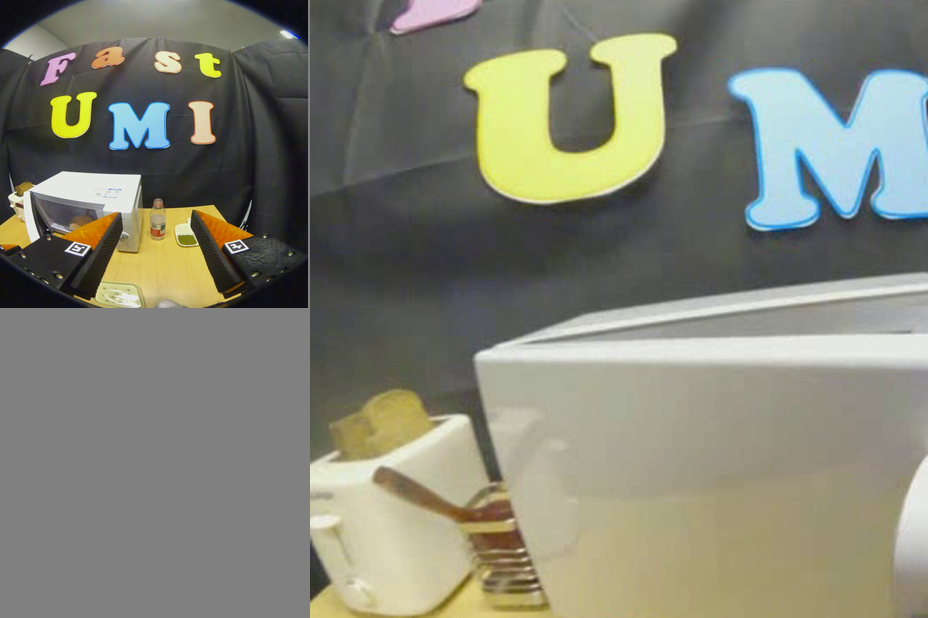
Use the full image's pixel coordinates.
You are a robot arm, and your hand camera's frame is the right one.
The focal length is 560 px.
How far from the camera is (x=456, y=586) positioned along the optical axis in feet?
1.636

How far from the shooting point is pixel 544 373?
0.972 feet

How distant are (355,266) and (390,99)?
1.117 ft

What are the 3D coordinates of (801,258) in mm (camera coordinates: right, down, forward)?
(275, -92, 817)

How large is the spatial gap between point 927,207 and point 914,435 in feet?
2.638

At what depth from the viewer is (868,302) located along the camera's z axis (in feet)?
1.152

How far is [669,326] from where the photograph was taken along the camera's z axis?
0.373m

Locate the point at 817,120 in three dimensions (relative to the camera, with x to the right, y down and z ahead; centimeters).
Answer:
(30.5, -36.6, 83.0)

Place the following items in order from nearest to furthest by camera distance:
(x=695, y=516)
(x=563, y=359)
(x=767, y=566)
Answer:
1. (x=767, y=566)
2. (x=695, y=516)
3. (x=563, y=359)

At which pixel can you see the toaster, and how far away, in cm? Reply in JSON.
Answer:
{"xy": [383, 535], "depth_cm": 43.8}

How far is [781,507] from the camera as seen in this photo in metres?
0.187

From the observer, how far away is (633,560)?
0.889 ft

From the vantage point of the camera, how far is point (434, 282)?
2.729 ft

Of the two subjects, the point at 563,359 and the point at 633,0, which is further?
the point at 633,0

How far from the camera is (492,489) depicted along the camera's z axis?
0.525 metres

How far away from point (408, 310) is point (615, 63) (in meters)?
0.559

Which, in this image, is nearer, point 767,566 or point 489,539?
point 767,566

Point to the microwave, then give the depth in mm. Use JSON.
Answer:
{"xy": [790, 481], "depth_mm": 183}

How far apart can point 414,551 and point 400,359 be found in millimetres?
425
